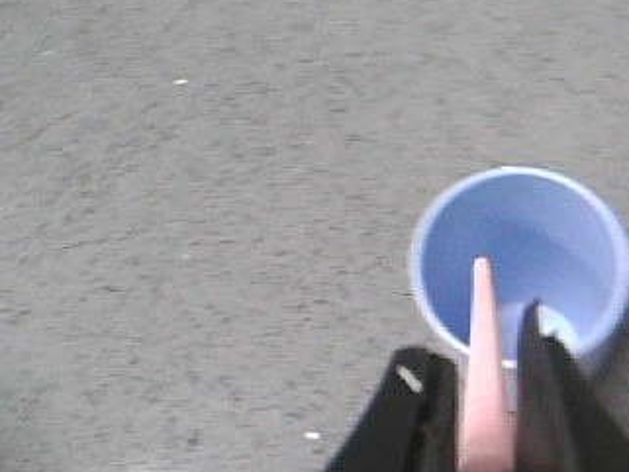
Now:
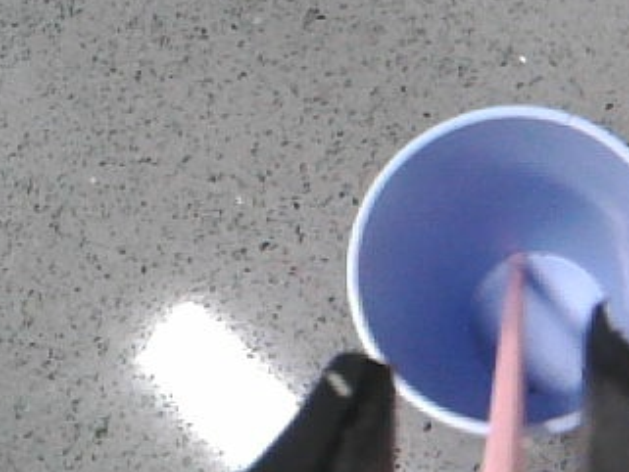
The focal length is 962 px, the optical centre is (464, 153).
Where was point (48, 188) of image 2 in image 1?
[149, 263]
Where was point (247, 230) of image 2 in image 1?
[306, 290]
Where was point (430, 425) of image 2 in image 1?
hidden
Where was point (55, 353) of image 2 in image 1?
[156, 384]
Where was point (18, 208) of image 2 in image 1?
[127, 277]
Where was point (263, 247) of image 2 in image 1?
[317, 303]
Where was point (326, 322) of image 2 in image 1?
[367, 356]
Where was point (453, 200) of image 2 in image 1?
[475, 240]
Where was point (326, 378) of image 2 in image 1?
on the gripper
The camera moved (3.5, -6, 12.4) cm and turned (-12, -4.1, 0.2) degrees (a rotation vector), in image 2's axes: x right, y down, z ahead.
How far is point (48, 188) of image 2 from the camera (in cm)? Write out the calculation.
Same point in image 1: (149, 263)
Lens distortion: small
With the camera's turn undone = (149, 263) rotated by (12, 4.1, -0.2) degrees = (224, 61)
Parallax in x = 224 - 48 = 176 px
Pixels from centre = 224 - 464 = -240 px
Depth = (focal length × move right - pixels from centre × move ahead) / parallax = (962 × 3.5 - (-240) × 12.4) / 176 = (3367 - (-2976)) / 176 = 6343 / 176 = 36.0 cm
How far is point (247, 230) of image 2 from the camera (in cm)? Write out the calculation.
Same point in image 1: (306, 290)
Lens distortion: small
With the camera's turn undone = (306, 290) rotated by (12, 4.1, -0.2) degrees = (377, 88)
Parallax in y = 88 - 230 = -142 px
Pixels from centre = 88 - 153 = -65 px
Depth = (focal length × move down - pixels from centre × move ahead) / parallax = (962 × (-6) - (-65) × 12.4) / (-142) = (-5772 - (-806)) / (-142) = -4966 / (-142) = 35.0 cm
